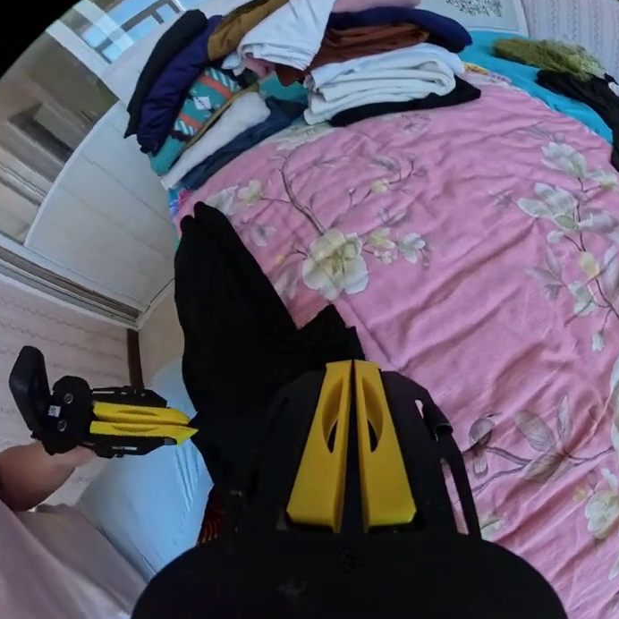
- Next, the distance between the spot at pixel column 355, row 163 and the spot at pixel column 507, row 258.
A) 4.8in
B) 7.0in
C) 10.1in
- C) 10.1in
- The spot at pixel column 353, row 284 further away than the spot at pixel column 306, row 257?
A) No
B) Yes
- A) No
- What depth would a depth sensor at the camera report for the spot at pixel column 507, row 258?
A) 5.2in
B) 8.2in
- B) 8.2in
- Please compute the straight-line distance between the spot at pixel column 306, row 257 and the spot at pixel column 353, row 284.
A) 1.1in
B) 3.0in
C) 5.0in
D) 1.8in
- B) 3.0in
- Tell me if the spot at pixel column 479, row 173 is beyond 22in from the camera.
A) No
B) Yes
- A) No
